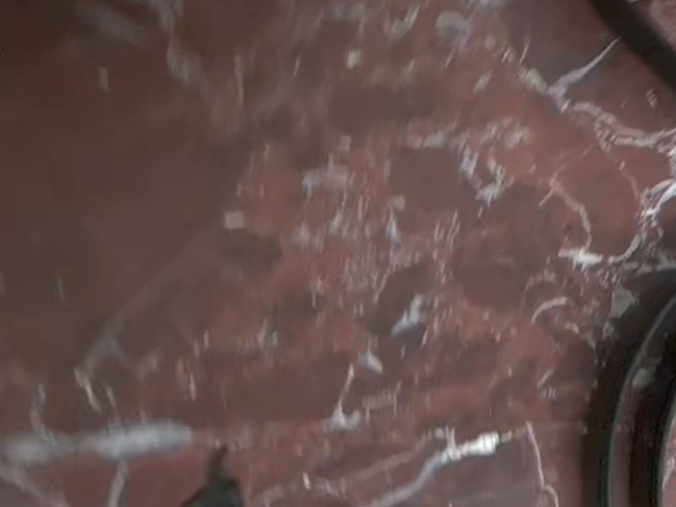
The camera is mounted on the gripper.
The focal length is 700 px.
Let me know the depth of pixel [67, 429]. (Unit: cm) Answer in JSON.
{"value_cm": 32.1}
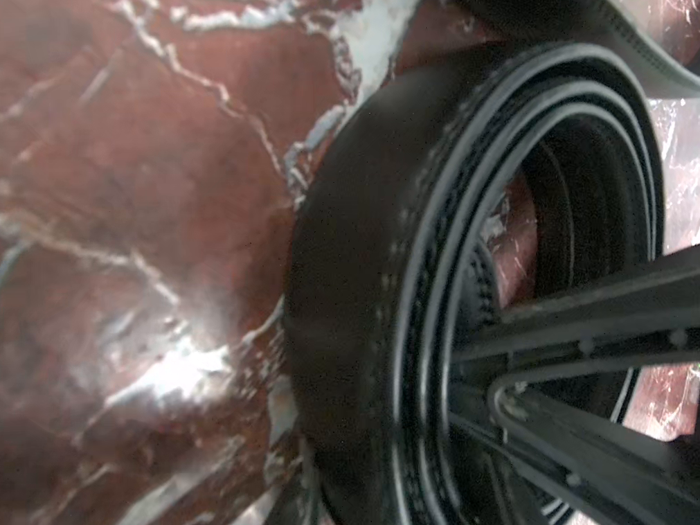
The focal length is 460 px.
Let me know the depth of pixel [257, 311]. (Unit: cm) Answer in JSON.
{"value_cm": 9.5}
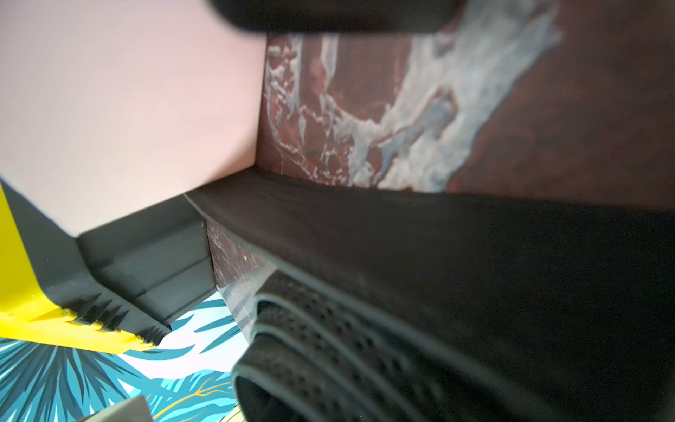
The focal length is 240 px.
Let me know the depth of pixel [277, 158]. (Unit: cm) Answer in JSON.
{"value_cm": 10.2}
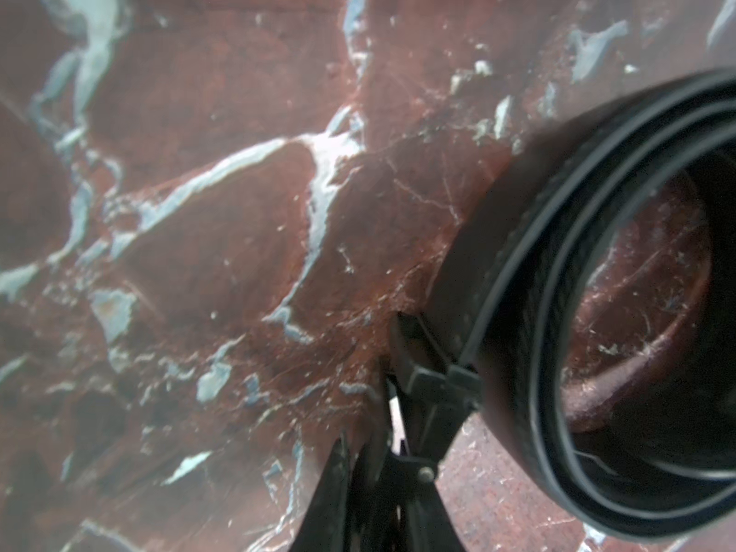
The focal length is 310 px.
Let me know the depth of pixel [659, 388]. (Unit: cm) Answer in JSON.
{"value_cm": 13.2}
